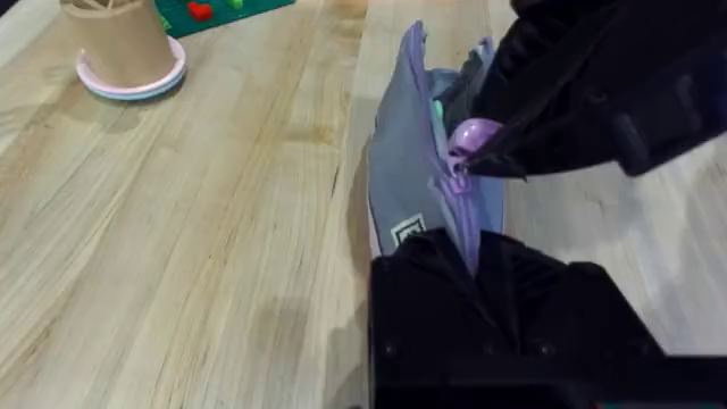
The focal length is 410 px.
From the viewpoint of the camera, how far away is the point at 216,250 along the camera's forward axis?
0.266 meters

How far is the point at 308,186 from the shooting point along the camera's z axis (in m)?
0.302

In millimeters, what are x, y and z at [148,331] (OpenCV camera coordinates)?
(-119, 69, 233)

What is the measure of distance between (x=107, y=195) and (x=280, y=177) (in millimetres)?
115

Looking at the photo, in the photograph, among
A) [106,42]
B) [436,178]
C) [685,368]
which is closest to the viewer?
[685,368]

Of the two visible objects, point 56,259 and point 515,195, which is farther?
point 515,195

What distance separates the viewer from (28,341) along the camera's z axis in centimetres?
22.2

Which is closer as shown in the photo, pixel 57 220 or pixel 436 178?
pixel 436 178

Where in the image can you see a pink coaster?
[175,69]

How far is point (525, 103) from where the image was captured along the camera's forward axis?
161 millimetres

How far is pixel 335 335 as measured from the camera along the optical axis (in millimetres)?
245

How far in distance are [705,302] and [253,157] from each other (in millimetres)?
340

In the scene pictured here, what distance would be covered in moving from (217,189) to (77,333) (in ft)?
0.387

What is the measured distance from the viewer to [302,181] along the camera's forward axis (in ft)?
1.000

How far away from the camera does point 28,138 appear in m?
0.297

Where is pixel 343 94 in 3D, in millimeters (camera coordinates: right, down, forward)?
(-15, -100, 363)

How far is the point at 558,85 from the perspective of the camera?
0.141 meters

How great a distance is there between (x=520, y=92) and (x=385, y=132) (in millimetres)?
78
